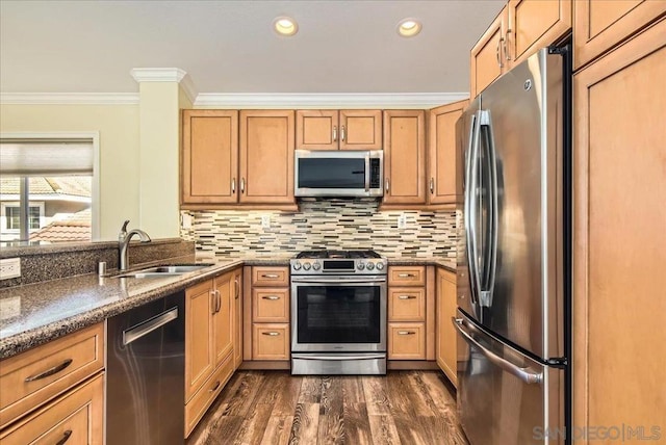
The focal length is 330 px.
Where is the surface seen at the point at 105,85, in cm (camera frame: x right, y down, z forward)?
(-208, -125, 299)

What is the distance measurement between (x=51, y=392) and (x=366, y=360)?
6.66 feet

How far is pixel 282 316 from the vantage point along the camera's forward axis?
259cm

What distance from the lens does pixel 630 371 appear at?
86 cm

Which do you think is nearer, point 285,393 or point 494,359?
point 494,359

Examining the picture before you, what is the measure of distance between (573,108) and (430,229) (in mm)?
2138

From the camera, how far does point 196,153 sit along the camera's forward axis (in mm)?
2865

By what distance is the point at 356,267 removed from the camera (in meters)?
2.51

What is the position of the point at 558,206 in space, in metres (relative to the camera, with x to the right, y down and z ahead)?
(0.73, -0.05, 1.06)

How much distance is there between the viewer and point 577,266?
40.8 inches

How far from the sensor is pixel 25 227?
3.36 m

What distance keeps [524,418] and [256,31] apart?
8.42ft

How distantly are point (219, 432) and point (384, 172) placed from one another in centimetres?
218

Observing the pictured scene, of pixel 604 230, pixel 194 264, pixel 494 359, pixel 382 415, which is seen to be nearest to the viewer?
pixel 604 230

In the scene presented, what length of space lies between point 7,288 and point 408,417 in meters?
2.04

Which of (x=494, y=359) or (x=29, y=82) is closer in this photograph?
(x=494, y=359)

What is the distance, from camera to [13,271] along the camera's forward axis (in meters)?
1.31

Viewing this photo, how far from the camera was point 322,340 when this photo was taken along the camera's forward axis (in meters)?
2.51

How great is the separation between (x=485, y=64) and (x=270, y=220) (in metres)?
2.18

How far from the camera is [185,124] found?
2.85m

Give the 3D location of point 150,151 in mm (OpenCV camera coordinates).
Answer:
(-1561, -609, 2795)

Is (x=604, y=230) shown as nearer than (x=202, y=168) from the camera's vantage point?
Yes

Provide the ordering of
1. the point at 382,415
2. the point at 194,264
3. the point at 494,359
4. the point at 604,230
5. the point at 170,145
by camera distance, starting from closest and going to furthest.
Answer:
1. the point at 604,230
2. the point at 494,359
3. the point at 382,415
4. the point at 194,264
5. the point at 170,145
